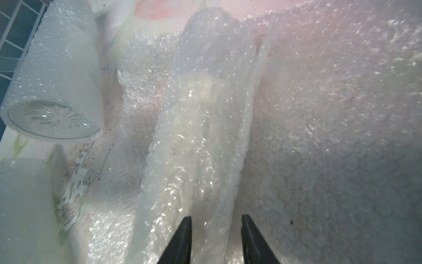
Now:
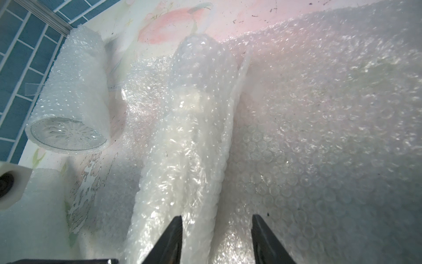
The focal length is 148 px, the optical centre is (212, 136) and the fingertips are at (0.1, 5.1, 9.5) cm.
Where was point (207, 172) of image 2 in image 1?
[220, 175]
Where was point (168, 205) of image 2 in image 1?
[176, 212]
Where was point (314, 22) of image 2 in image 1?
[352, 3]
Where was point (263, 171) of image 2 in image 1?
[288, 174]
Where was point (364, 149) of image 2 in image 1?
[407, 155]
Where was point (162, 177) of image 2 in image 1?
[169, 179]
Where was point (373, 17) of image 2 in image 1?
out of view
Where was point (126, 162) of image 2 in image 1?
[124, 155]
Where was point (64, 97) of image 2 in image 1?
[48, 76]
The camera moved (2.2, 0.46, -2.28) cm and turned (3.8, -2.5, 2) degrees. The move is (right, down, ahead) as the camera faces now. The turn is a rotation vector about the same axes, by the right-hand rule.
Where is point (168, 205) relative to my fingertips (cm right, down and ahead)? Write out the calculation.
Same point in image 1: (176, 212)
Lens distortion: small
Without the rotation = (176, 212) rotated by (-3.8, 2.5, -2) degrees = (184, 225)
Disparity in y = 225 − 205 = 20 px
Pixels from centre = 225 − 136 = 89 px
Depth = (focal length × move down − pixels from centre × move ahead) ÷ disparity = (148 × 0.46 − 89 × (-2.28)) ÷ 20 = (68.08 − (-202.92)) ÷ 20 = 271 ÷ 20 = 13.6 cm
Right of the camera ≈ -4.1 cm
Down from the camera ≈ 5.9 cm
Offset = (right, down, depth) − fingertips = (-4.1, 5.9, 13.6) − (0.1, 5.1, 9.5) = (-4.2, 0.8, 4.1) cm
Between the fingers? no
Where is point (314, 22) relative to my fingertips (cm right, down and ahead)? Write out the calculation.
Same point in image 1: (352, 3)
Lens distortion: small
Without the rotation = (352, 3) rotated by (-3.8, 2.5, -2) degrees = (352, 10)
Disparity in x = 352 − 314 = 38 px
Pixels from centre = 352 − 212 = 140 px
Depth = (focal length × move right − pixels from centre × move ahead) ÷ disparity = (148 × 2.2 − 140 × (-2.28)) ÷ 38 = (325.6 − (-319.2)) ÷ 38 = 644.8 ÷ 38 = 17.0 cm
Right of the camera ≈ 11.7 cm
Down from the camera ≈ -12.2 cm
Offset = (right, down, depth) − fingertips = (11.7, -12.2, 17.0) − (0.1, 5.1, 9.5) = (11.6, -17.3, 7.5) cm
Between the fingers? no
